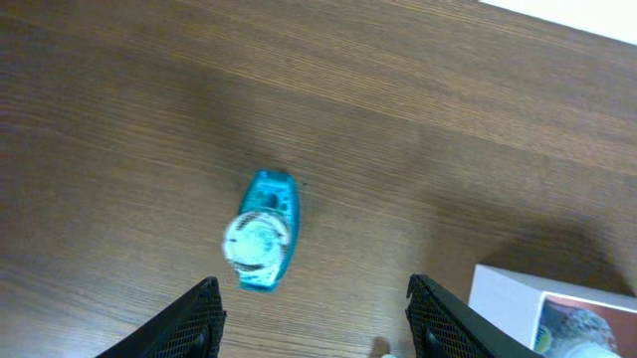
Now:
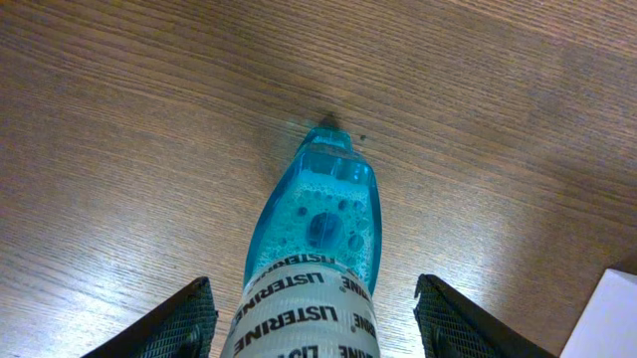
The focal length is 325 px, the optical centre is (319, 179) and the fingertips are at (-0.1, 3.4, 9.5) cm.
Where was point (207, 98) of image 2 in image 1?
[203, 164]
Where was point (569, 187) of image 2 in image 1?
[440, 210]
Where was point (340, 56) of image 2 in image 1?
[287, 135]
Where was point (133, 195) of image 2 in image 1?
[148, 231]
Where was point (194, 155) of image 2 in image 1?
[194, 201]
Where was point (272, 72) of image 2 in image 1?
[245, 146]
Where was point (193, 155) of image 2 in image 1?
[193, 201]
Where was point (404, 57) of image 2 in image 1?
[326, 134]
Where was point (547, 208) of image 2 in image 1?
[430, 224]
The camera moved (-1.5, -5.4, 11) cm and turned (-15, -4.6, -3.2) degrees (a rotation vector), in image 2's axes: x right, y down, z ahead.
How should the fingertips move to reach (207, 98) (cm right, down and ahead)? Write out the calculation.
Same point in image 1: (203, 164)
Lens distortion: small
With the camera's turn undone = (203, 164) rotated by (15, 4.6, 3.2) degrees = (230, 71)
Parallax in y = 71 - 98 = -27 px
Pixels from centre = 71 - 179 = -108 px
Depth = (focal length · move down - pixels from centre · move ahead) / parallax = (325 · (-5.4) - (-108) · 11) / (-27) = (-1755 - (-1188)) / (-27) = -567 / (-27) = 21.0 cm
Right of the camera = (x - centre x) · depth / focal length = (207 - 319) · 21.0 / 325 = -7.2 cm
Down from the camera = (y - centre y) · depth / focal length = (98 - 179) · 21.0 / 325 = -5.2 cm
Offset = (right, down, depth) - fingertips = (-7.2, -5.2, 21.0) - (-0.1, 3.4, 9.5) = (-7.1, -8.6, 11.5) cm
Would the fingertips close on that exact spot? no
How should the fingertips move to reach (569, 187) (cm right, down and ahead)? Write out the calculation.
Same point in image 1: (440, 210)
Lens distortion: small
With the camera's turn undone = (440, 210) rotated by (15, 4.6, 3.2) degrees = (472, 132)
Parallax in x = 472 - 569 = -97 px
Pixels from centre = 472 - 319 = 153 px
Depth = (focal length · move right - pixels from centre · move ahead) / parallax = (325 · (-1.5) - 153 · 11) / (-97) = (-487.5 - 1683) / (-97) = -2170.5 / (-97) = 22.4 cm
Right of the camera ≈ 17.5 cm
Down from the camera ≈ 0.6 cm
Offset = (right, down, depth) - fingertips = (17.5, 0.6, 22.4) - (-0.1, 3.4, 9.5) = (17.6, -2.8, 12.9) cm
Would the fingertips close on that exact spot? no
